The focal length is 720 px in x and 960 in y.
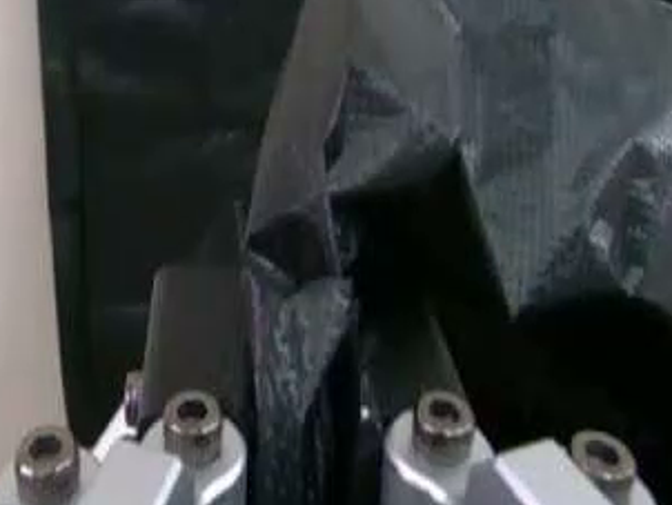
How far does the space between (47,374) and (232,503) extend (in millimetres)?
393

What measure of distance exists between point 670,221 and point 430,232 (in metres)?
0.04

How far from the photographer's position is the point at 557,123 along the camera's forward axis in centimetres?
12.6

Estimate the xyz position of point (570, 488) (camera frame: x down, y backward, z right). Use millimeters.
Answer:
(17, -74, 22)

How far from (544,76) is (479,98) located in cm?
1.4

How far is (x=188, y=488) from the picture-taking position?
0.08 m

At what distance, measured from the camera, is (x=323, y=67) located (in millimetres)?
120

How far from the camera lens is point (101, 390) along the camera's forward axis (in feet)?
1.29

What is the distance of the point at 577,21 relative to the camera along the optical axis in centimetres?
13.7

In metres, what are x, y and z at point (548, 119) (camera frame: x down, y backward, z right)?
(-0.016, -0.126, 0.034)

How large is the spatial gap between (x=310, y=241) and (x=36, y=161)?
1.043ft

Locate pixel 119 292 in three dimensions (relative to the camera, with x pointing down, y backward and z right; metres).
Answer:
(0.016, -0.375, -0.116)

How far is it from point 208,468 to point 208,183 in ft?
0.93

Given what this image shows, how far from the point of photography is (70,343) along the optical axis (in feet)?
1.27

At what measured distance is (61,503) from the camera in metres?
0.08

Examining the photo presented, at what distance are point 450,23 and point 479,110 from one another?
0.046 ft

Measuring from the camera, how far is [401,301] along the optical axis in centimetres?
11.3

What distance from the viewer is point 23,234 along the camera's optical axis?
394mm
